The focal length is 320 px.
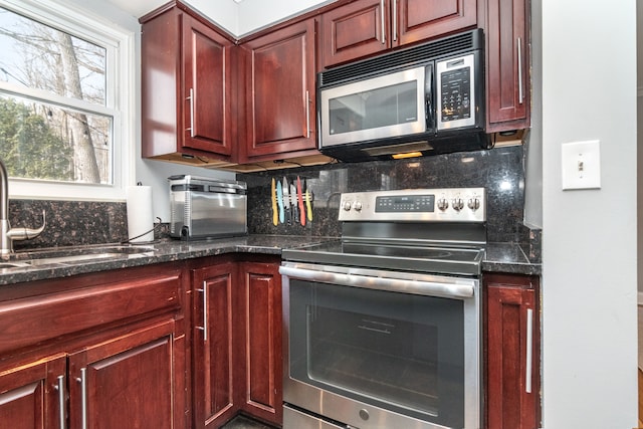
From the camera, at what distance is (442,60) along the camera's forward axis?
137 cm

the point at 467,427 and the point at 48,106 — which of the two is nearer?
the point at 467,427

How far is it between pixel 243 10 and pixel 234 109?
0.62 metres

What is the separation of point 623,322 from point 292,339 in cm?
115

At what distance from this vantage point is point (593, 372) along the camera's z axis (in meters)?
0.91

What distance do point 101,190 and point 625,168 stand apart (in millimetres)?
2146

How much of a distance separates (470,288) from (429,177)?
0.83 meters

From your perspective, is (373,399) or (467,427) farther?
(373,399)

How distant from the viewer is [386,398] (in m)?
1.24

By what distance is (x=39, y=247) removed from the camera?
4.60ft

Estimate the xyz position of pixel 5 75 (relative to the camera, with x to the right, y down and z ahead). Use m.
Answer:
(-1.40, -0.61, 1.41)

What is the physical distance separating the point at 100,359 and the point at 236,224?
1079mm

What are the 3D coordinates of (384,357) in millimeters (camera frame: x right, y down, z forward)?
(243, 552, 1232)

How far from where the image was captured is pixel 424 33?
4.74ft

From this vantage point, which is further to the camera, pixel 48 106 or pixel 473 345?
pixel 48 106

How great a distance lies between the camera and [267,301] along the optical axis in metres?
1.53

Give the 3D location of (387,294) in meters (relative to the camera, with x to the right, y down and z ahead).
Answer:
(0.25, 0.30, 1.20)

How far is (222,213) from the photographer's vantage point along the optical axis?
1.93 meters

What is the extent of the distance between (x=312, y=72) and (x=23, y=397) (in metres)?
1.73

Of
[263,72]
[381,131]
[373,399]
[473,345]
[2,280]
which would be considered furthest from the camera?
[263,72]

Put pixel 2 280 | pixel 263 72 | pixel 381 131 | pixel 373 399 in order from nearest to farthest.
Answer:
pixel 2 280
pixel 373 399
pixel 381 131
pixel 263 72

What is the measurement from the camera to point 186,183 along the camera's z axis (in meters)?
1.75

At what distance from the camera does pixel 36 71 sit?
4.95ft
